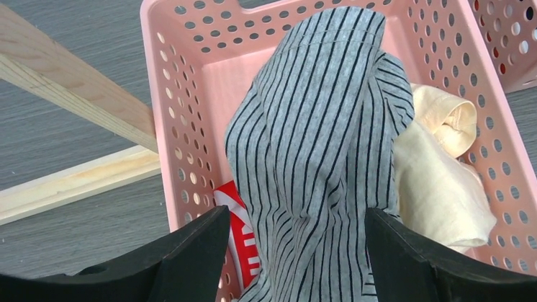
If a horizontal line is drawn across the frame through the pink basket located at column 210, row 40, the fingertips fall below it.
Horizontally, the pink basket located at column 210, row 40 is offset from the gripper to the left.
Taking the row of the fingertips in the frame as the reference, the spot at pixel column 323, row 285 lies below it.
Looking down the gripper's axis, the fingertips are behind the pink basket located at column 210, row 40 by 174 millimeters.
